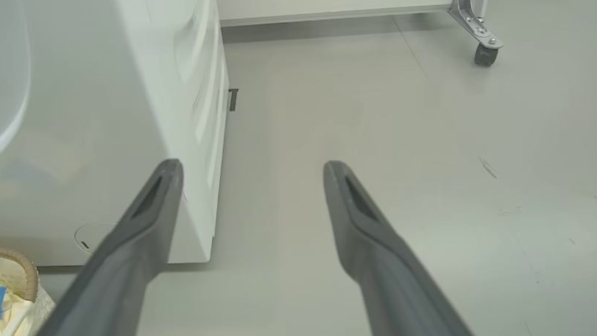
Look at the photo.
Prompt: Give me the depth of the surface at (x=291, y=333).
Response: 42.4 centimetres

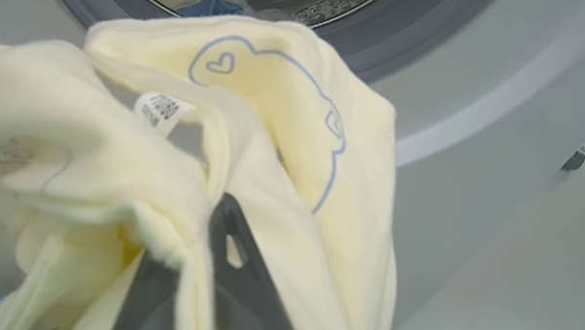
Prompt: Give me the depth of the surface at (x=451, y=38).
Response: 31.4 centimetres

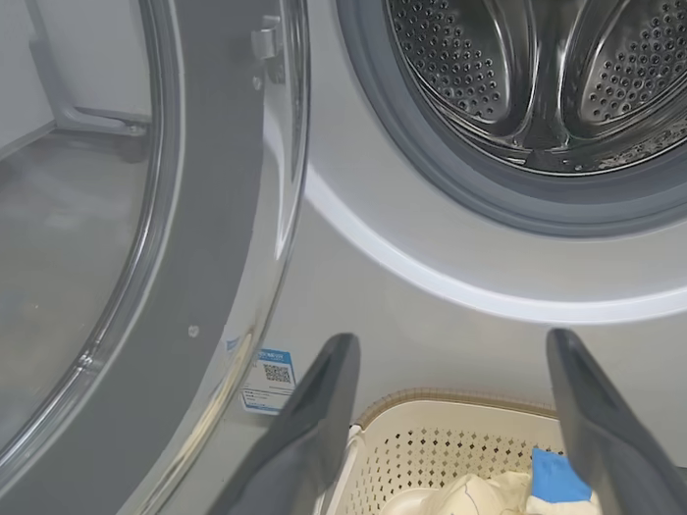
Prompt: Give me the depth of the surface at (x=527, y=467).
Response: 39.9 centimetres

